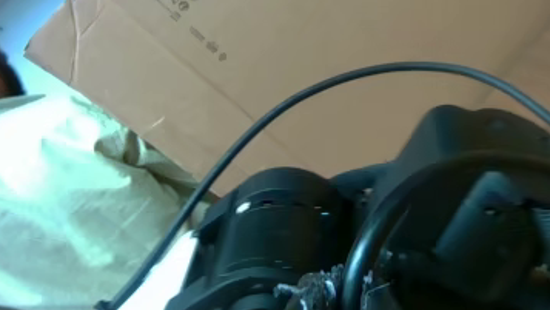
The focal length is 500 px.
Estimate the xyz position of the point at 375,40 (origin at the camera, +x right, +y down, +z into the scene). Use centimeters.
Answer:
(18.6, -21.0, 89.5)

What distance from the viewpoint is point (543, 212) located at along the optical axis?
0.166m

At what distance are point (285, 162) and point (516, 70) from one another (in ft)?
1.630

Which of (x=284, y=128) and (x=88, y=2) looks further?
(x=284, y=128)

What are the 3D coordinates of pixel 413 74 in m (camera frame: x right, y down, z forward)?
(0.268, -0.154, 0.928)

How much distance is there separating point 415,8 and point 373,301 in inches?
35.01

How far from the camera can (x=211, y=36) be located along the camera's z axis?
33.78 inches

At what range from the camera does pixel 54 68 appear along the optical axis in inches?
33.39

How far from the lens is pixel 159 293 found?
0.865ft

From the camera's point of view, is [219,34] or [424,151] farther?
[219,34]

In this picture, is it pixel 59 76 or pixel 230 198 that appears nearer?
pixel 230 198

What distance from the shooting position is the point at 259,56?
0.879 m

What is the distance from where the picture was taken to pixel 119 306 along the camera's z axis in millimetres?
302

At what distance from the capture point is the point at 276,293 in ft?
0.665

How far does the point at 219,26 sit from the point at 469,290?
0.733 m

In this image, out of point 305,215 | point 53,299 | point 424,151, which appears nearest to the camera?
point 424,151

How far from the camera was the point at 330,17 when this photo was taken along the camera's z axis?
2.857 feet

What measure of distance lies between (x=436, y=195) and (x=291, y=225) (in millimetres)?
68

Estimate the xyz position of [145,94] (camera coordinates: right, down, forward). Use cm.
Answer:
(-21.1, -10.3, 88.0)

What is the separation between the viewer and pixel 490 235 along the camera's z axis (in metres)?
0.176

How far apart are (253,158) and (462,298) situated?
2.479 feet

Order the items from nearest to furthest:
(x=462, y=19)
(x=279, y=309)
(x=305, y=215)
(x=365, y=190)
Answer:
(x=279, y=309), (x=305, y=215), (x=365, y=190), (x=462, y=19)

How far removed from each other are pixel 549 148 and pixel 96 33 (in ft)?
2.567
